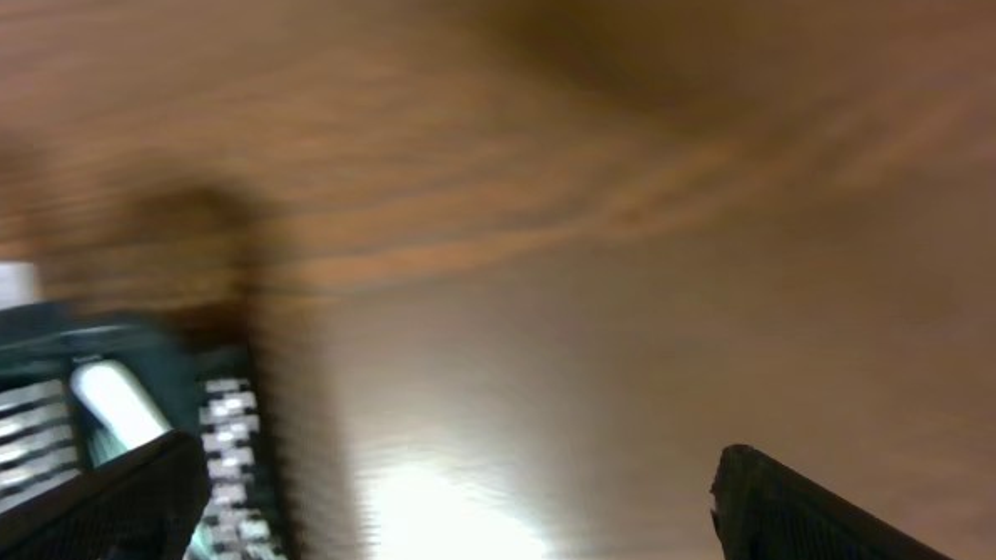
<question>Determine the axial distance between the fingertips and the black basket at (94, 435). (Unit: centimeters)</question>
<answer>16.8 centimeters</answer>
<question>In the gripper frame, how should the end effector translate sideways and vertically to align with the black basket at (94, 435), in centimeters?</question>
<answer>left 20.7 centimeters, down 13.5 centimeters</answer>
